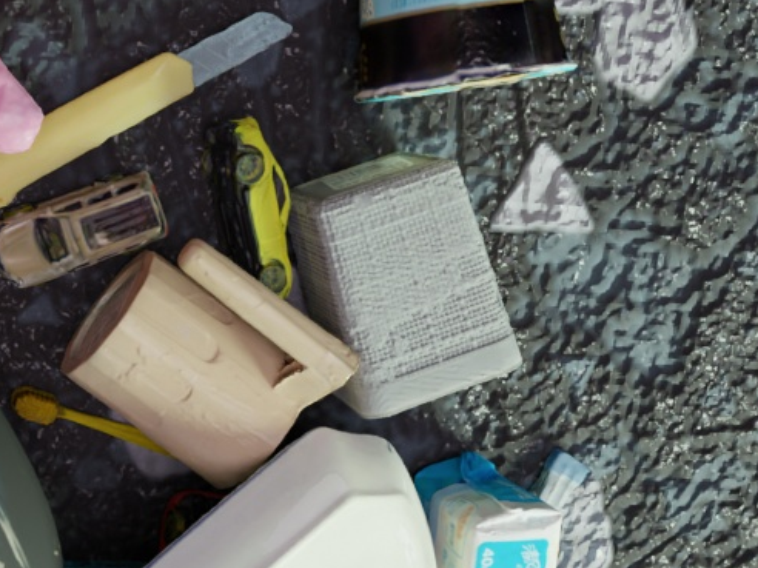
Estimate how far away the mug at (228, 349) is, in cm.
71.6
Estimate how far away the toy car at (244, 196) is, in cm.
73.8
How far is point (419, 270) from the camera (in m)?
0.695
